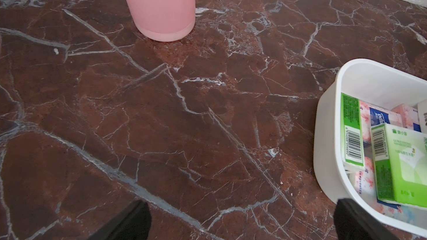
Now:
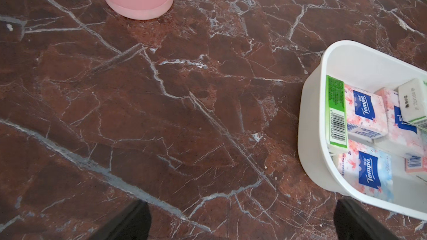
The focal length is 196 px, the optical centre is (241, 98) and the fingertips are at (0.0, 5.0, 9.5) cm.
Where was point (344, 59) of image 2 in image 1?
[359, 77]
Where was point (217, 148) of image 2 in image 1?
[234, 162]
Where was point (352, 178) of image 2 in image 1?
[369, 197]
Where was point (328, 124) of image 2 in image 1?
[344, 141]
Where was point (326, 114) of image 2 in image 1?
[342, 131]
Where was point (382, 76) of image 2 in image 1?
[399, 93]
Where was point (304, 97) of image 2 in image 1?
[320, 114]
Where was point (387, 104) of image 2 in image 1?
[405, 121]
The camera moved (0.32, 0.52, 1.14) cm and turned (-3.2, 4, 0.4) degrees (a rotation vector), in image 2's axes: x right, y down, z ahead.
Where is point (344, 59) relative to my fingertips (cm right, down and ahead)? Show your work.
In image 1: (359, 77)
Lens distortion: small
With the camera's turn undone = (359, 77) rotated by (3.2, -4, -0.4) degrees = (342, 66)
Parallax in y = 66 − 59 = 7 px, too small to triangulate
Depth ≈ 24.7 cm
Right of the camera ≈ 13.1 cm
Down from the camera ≈ -4.7 cm
From the fingertips = (right, down, depth) − fingertips = (13.1, -4.7, 24.7) − (0.0, 5.0, 9.5) = (13.1, -9.7, 15.2) cm
If I closed now, would that point be between the fingertips? no
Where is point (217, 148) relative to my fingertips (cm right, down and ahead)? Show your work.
In image 1: (234, 162)
Lens distortion: small
With the camera's turn undone = (234, 162) rotated by (3.2, -4, -0.4) degrees = (221, 150)
Parallax in x = 221 − 217 = 4 px, too small to triangulate
Depth ≈ 21.1 cm
Right of the camera ≈ -2.6 cm
Down from the camera ≈ 5.0 cm
From the fingertips = (right, down, depth) − fingertips = (-2.6, 5.0, 21.1) − (0.0, 5.0, 9.5) = (-2.6, 0.0, 11.6) cm
If I closed now, would that point be between the fingertips? no
